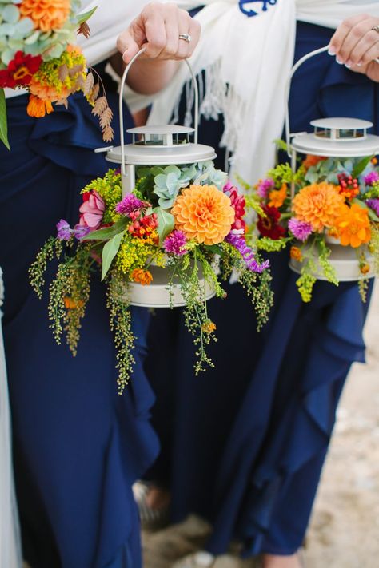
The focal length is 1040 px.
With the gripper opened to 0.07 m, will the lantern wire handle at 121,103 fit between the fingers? no
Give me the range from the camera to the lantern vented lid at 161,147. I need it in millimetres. about 1208 mm
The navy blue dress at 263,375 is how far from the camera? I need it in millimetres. about 1567 mm
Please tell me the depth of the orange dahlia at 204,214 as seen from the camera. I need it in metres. about 1.152 m
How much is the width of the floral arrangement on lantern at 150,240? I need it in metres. about 0.254 m
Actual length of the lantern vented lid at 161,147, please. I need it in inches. about 4.8 in
